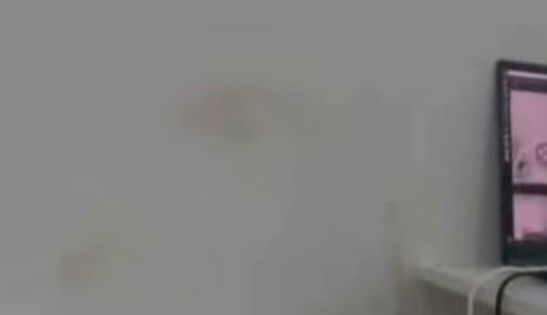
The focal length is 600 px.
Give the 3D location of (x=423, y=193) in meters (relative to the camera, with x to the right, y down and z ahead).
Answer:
(0.185, 0.046, 0.774)

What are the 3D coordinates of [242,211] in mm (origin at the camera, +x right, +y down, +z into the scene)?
(-38, 64, 708)

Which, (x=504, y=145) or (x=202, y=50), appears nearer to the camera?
(x=202, y=50)

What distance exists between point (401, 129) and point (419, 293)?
205 millimetres

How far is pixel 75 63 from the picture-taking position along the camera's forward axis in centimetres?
66.9

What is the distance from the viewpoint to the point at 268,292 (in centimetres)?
70.8

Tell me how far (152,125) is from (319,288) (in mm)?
276

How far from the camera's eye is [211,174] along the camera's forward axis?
2.299 feet

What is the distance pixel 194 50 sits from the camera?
0.709 m

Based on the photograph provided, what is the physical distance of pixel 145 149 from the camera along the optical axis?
0.682 m

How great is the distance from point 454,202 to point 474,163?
0.057m

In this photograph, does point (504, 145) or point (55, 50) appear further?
point (504, 145)

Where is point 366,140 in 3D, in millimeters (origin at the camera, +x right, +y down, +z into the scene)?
(112, -20, 760)

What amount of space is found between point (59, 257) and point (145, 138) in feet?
0.541

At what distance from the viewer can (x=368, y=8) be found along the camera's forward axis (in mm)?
777

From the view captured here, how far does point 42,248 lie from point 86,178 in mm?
91

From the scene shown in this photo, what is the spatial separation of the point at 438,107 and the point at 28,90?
49.8 cm

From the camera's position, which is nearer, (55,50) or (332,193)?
(55,50)

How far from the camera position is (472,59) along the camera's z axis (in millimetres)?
812

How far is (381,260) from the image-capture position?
2.465 ft

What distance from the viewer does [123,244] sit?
66.6cm
